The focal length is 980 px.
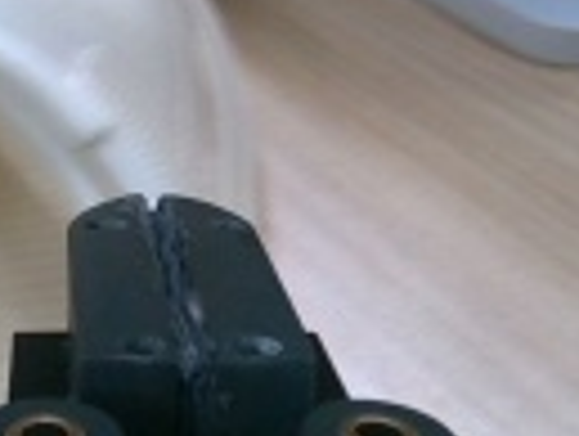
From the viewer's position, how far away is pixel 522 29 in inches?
9.38

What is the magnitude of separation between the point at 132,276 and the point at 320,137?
149 millimetres

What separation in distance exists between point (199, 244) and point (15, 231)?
0.460 ft

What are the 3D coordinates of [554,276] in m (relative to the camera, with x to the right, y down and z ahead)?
(0.052, 0.012, 0.217)

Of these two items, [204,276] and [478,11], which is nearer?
[204,276]

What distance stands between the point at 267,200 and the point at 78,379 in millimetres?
153

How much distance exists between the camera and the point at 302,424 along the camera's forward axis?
7.7 centimetres

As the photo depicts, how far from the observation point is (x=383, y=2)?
0.839 feet

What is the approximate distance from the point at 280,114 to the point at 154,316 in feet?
0.523

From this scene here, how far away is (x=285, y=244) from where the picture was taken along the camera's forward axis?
224 millimetres

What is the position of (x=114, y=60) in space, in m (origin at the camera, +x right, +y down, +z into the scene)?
(-0.031, -0.028, 0.170)

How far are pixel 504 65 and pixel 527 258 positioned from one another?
0.050 metres

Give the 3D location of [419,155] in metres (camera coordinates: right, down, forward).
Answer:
(0.028, -0.014, 0.233)

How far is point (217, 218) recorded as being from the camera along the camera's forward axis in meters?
0.111

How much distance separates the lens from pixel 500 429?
201 millimetres

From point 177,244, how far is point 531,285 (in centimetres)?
12.9

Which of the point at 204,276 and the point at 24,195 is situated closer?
the point at 204,276

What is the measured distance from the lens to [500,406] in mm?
203

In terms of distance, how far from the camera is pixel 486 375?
0.207 meters

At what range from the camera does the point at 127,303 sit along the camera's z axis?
87mm
